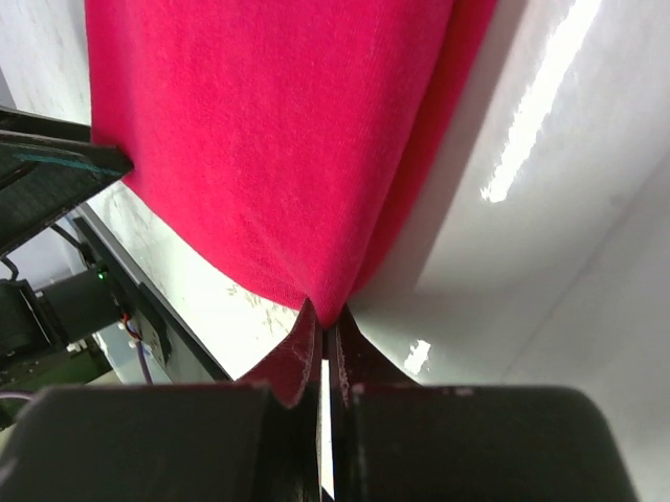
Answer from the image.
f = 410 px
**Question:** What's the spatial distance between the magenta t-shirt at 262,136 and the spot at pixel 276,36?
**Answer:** 3.0 cm

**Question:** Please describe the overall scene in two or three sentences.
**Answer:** A dark gripper at the bottom of the view is pinching the edge of a bright pinkish-red cloth on a glossy, light-coloured surface. Another dark gripper part touches the cloth at the left. Black mechanical parts and some cables are visible in the lower left.

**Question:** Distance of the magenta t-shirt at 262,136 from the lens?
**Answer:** 12.4 cm

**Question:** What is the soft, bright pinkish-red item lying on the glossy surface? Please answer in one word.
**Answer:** Cloth

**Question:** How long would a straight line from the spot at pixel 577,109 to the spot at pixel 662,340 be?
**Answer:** 4.7 cm

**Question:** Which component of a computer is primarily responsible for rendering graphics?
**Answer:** The graphics processing unit (GPU)

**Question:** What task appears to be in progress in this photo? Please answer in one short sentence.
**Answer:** A robotic gripper is grasping a piece of fabric, apparently to fold or move it.

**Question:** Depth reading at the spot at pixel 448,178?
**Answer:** 9.6 cm

